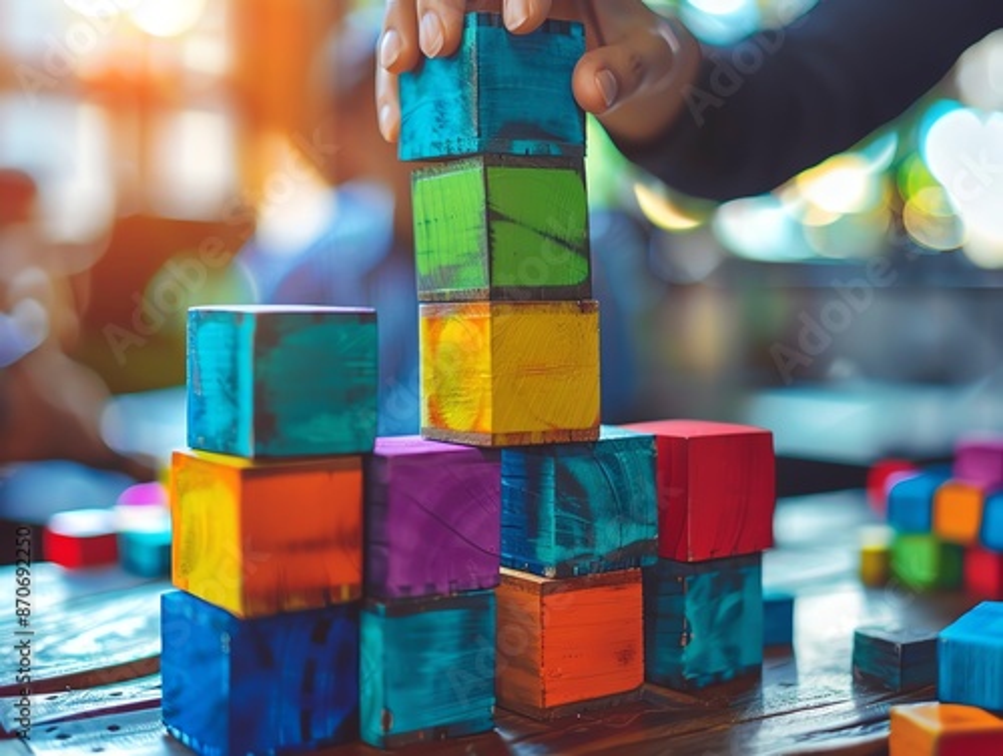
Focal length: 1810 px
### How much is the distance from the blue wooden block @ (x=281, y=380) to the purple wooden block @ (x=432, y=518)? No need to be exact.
Close to 7 cm.

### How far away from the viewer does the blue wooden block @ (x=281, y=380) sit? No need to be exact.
57 cm from the camera.

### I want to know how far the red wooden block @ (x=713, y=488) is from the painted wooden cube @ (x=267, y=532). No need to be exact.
About 17 cm apart.

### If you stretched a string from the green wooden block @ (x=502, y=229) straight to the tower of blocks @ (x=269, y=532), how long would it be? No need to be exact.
Approximately 13 cm.

